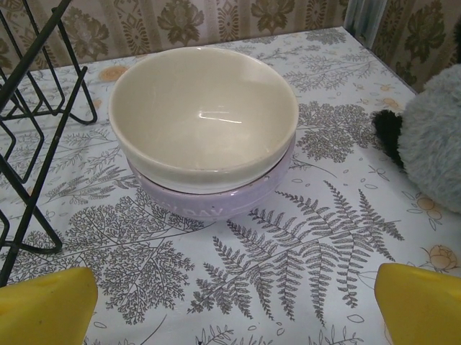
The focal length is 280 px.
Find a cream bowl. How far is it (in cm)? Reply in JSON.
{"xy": [204, 118], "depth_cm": 21.9}
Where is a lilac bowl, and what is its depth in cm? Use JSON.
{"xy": [218, 206], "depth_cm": 16.2}
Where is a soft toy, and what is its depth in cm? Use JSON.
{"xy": [420, 138], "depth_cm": 19.8}
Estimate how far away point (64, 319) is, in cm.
7.8
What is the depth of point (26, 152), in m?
0.282
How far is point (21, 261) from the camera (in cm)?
20.6
